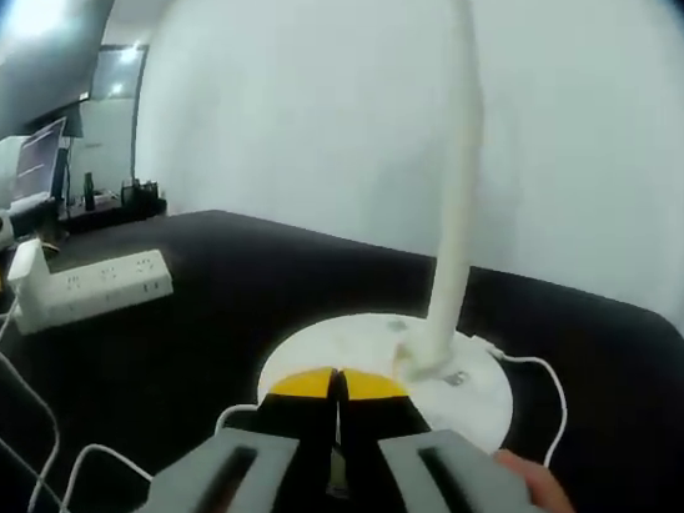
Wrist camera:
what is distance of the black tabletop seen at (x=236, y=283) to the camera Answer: 0.277 meters
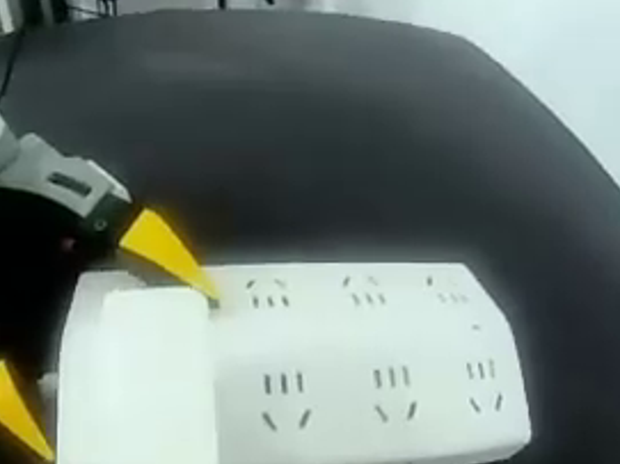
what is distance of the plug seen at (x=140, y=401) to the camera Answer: 0.099 meters
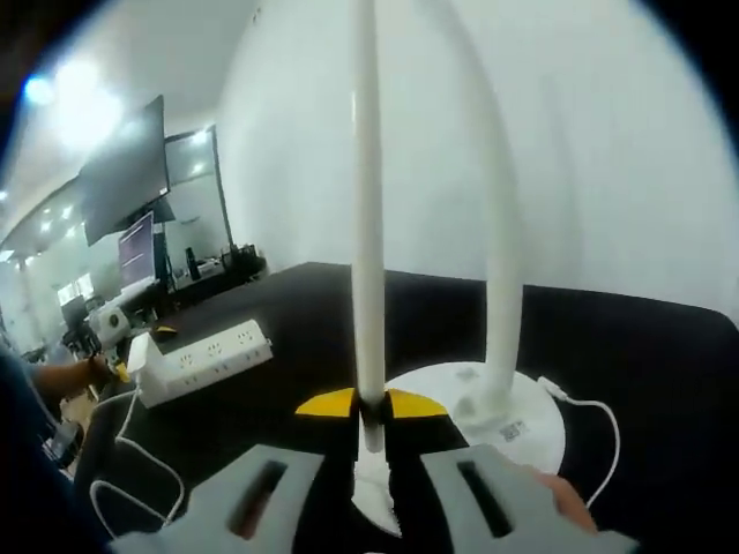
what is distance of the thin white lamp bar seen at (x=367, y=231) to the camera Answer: 0.084 meters
